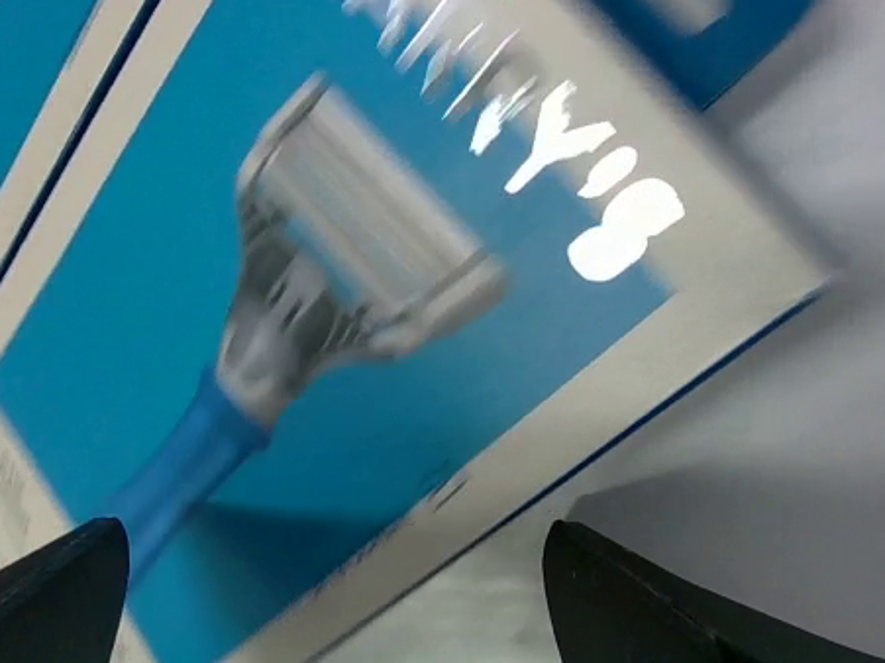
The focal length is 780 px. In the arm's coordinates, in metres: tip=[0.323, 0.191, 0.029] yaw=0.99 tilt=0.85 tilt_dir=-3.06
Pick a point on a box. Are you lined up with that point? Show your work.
Box: pixel (383, 244)
Where the gripper would land if lowered vertically: (322, 526)
Gap right in the image ≈ 0.016 m
Gap up in the image ≈ 0.054 m
Image right, in the arm's axes = (cos(yaw), sin(yaw)) = (cos(0.99), sin(0.99)) = (0.549, 0.836)
Image up, in the arm's axes = (-sin(yaw), cos(yaw)) = (-0.836, 0.549)
Move = gap right × image right + gap up × image up = 0.016 × (0.549, 0.836) + 0.054 × (-0.836, 0.549) = (-0.036, 0.043) m
New position = tip + move = (0.323, 0.191) + (-0.036, 0.043) = (0.287, 0.234) m
Distance to move = √((-0.036)² + 0.043²) = 0.056 m
Lined up (within 0.02 m)? 0.056 ≥ 0.02, so no
